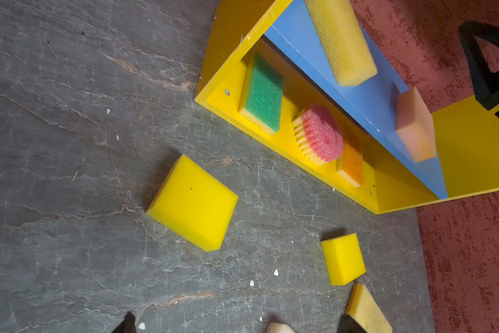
**In the image, does the round pink sponge at (319, 134) appear to the left of the gripper?
1: No
2: Yes**
1

**If the green sponge at (262, 95) moves to the left, does it get farther from the gripper?
1: No
2: Yes**
1

